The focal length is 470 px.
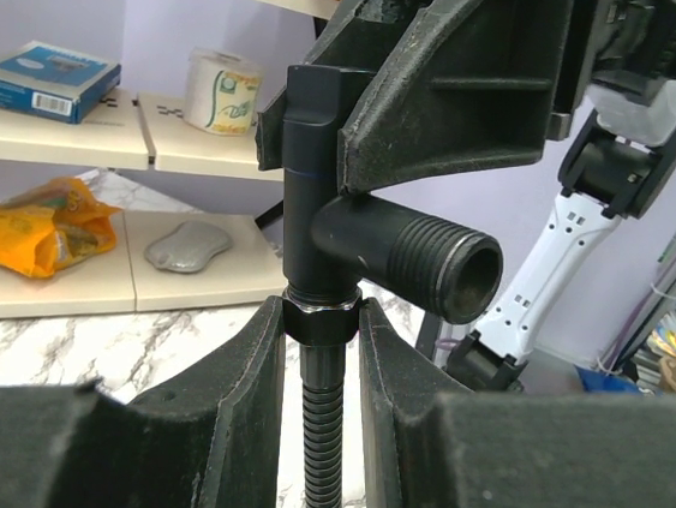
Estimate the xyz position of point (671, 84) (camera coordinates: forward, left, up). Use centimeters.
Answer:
(36.8, -26.8, 13.6)

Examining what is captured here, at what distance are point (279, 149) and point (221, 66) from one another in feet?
1.805

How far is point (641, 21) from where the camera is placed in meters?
0.211

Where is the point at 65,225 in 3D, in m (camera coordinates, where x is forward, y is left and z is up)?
(0.618, 0.358, 0.038)

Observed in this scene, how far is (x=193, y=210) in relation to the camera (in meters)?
0.912

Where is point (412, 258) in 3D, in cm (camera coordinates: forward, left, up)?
(9.6, -1.5, -0.1)

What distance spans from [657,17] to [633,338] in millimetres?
698

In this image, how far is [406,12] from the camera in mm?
150

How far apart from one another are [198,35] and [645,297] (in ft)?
2.879

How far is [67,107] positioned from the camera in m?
0.530

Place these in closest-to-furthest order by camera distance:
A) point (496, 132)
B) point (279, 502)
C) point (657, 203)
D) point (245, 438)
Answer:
point (245, 438) < point (496, 132) < point (279, 502) < point (657, 203)

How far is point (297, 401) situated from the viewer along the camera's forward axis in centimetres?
58.9

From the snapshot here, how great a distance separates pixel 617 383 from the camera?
0.766 metres

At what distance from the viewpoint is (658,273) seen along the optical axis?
736 mm

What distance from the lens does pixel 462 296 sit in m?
0.097

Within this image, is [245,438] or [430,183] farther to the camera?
[430,183]

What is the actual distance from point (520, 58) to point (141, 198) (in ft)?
2.827

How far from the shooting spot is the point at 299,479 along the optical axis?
1.645 feet

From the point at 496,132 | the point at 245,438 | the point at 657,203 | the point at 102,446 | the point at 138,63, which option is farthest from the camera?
the point at 138,63

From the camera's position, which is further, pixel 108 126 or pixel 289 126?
pixel 108 126

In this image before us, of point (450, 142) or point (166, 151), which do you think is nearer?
point (450, 142)

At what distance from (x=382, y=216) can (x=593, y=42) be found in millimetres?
103

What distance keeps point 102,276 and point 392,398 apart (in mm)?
655
